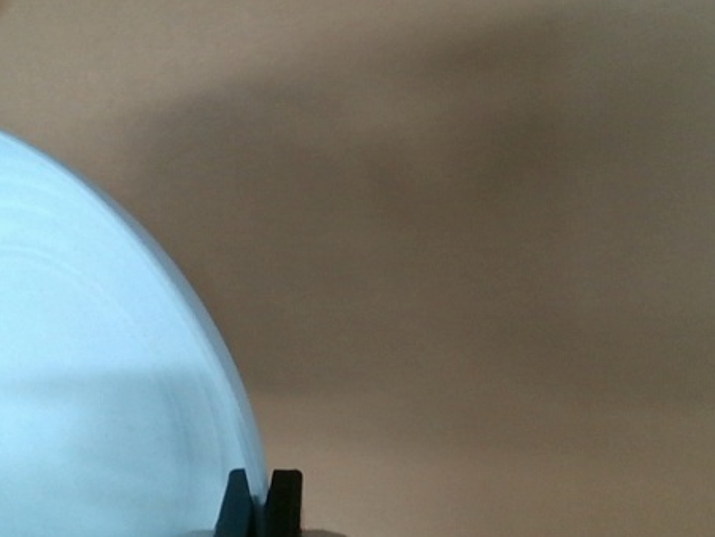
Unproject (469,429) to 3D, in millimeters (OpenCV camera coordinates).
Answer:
(71, 104, 402)

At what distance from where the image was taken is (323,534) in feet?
0.439

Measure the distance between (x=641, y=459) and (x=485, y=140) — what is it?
206mm

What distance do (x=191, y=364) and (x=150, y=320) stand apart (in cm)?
1.8

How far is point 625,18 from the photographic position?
0.287m

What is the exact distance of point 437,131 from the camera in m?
0.336

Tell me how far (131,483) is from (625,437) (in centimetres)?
28.7

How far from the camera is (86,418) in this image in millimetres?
192

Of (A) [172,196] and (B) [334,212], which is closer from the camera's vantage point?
(B) [334,212]

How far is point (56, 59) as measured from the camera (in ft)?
1.332

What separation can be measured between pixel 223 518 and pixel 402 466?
320mm

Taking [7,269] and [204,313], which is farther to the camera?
[7,269]

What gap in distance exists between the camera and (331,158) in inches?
14.29

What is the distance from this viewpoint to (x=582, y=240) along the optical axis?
0.331 m

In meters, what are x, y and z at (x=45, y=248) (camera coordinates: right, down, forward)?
(-0.095, -0.006, 0.179)

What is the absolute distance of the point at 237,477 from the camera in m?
0.149

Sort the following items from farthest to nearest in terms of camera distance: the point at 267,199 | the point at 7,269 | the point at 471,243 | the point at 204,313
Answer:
the point at 267,199, the point at 471,243, the point at 7,269, the point at 204,313

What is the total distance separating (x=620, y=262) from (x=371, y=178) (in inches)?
5.52

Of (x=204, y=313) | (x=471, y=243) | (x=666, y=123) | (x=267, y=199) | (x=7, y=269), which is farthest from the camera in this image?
(x=267, y=199)

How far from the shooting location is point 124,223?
0.147 meters

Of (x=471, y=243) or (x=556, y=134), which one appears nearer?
(x=556, y=134)

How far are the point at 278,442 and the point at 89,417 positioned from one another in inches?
11.36

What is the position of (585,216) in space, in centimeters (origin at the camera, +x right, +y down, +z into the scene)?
(11.6, -2.6, 32.5)
